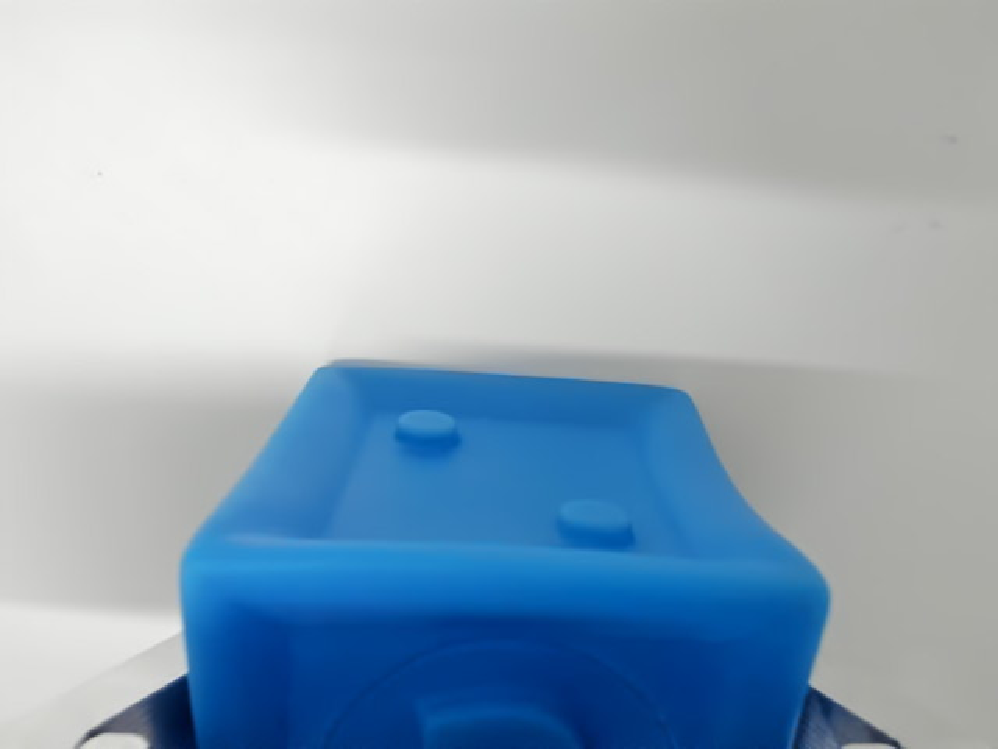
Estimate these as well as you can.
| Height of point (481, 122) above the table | 0 mm. |
